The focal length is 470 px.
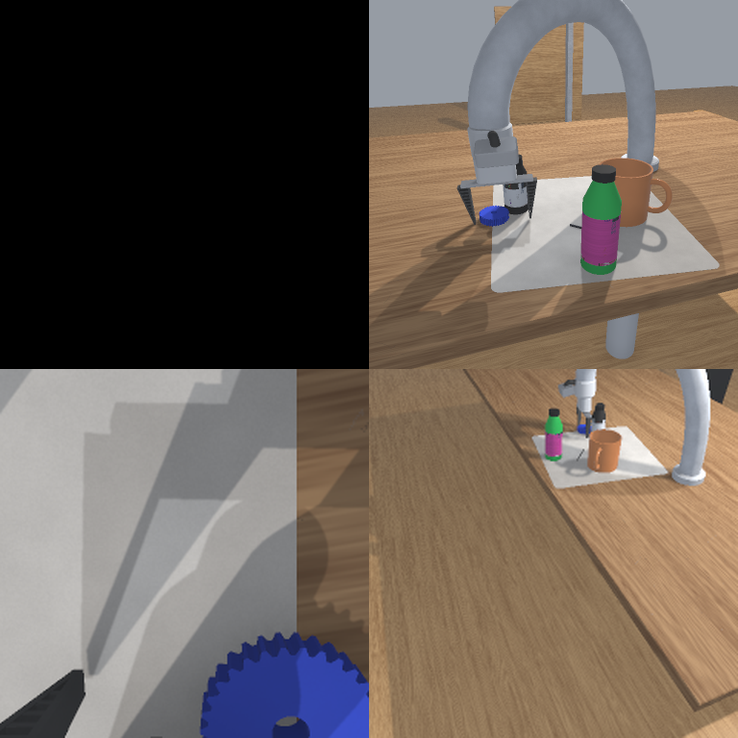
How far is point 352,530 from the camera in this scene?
133 mm

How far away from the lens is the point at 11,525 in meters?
0.141

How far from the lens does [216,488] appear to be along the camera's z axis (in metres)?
0.134

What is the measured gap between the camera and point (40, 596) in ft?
0.471

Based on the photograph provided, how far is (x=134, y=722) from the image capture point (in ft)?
0.485

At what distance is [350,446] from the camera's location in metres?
0.130
